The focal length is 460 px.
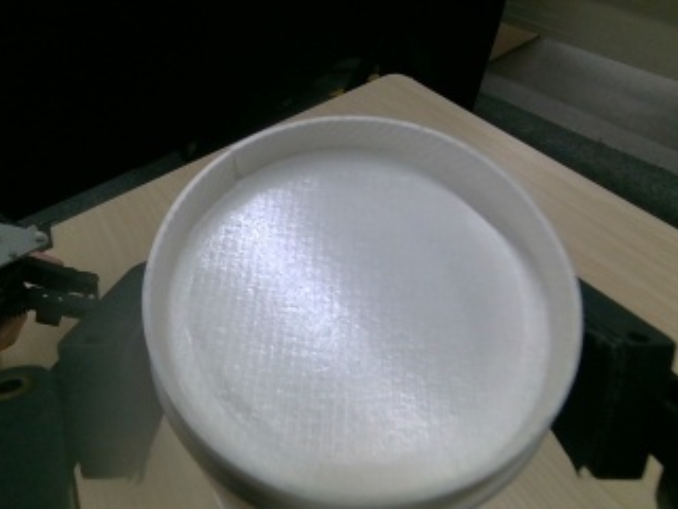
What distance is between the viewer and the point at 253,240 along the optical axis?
0.273 ft

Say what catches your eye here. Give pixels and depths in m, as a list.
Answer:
- white paper cup (363, 319): 0.079 m

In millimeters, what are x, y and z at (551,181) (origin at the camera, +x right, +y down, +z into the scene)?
(229, -79, 517)

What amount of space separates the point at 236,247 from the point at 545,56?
2309 mm

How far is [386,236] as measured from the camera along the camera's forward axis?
0.086 m

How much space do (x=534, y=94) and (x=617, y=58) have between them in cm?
38.7

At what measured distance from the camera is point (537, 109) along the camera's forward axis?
1.804 metres

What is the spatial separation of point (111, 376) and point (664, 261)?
1.617ft

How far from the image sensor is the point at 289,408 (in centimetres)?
6.9

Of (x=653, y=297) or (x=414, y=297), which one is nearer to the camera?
(x=414, y=297)

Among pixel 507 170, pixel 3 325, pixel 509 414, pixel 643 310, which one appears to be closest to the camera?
pixel 509 414

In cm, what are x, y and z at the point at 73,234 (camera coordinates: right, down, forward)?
(-30.8, -2.3, 50.6)

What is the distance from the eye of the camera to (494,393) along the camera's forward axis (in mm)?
72

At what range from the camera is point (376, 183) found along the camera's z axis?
0.091 metres

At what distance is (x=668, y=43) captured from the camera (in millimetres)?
1374

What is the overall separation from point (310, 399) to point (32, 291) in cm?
31.7

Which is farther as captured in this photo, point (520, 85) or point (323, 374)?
point (520, 85)

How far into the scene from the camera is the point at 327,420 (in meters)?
0.069
